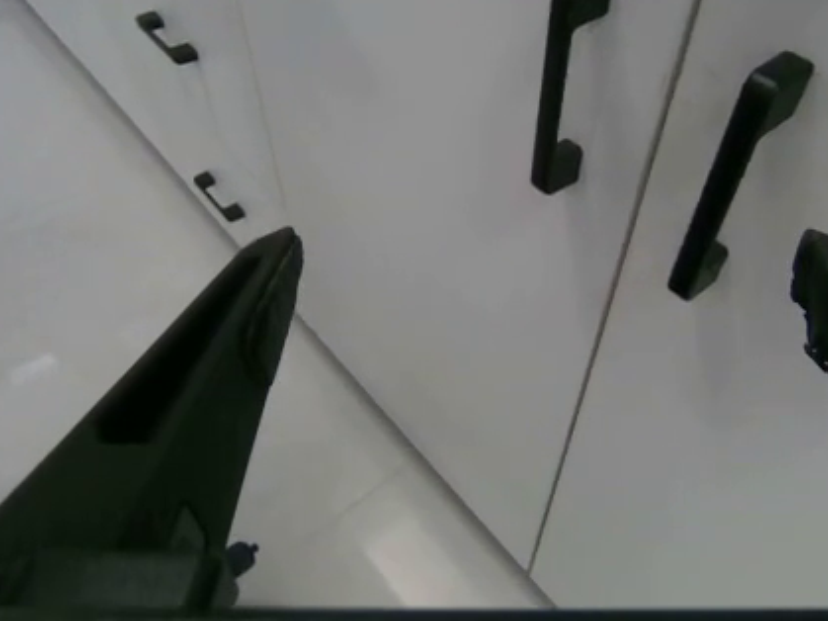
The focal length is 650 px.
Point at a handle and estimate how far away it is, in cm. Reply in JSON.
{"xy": [775, 84], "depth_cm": 18.6}
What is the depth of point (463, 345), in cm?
47.9
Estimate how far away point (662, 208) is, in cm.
26.1
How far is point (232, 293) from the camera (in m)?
0.101
